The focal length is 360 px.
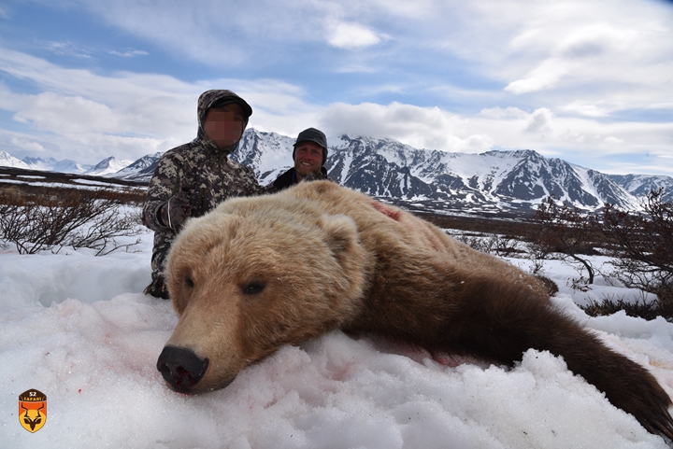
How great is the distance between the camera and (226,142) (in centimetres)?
438

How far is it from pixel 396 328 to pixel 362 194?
1.56 meters

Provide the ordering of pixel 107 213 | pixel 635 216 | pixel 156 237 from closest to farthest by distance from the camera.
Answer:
1. pixel 156 237
2. pixel 635 216
3. pixel 107 213

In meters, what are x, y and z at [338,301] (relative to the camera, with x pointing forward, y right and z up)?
(2.26, 0.01, -0.49)

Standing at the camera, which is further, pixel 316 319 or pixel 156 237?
pixel 156 237

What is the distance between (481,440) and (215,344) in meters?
1.21

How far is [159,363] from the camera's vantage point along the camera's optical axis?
1.58 m

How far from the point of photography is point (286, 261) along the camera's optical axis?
207 cm

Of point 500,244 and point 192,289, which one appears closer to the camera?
point 192,289

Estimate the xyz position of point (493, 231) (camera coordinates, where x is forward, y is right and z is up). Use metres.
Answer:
(35.09, 15.25, -0.64)

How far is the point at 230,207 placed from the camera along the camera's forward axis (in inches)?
101

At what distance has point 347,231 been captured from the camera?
2342 mm

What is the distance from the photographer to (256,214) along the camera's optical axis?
2379mm

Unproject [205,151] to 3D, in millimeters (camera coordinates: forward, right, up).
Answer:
(4297, -1566, 869)

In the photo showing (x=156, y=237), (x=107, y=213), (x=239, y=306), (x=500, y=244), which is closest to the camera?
(x=239, y=306)

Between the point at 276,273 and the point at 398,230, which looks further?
the point at 398,230

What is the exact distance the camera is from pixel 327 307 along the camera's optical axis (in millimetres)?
2205

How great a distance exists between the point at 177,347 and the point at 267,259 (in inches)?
24.7

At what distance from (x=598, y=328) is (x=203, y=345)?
3.84 meters

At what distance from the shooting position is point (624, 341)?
121 inches

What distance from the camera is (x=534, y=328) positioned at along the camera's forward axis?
2.02m

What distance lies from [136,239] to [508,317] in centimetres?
890

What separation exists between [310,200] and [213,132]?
213 cm
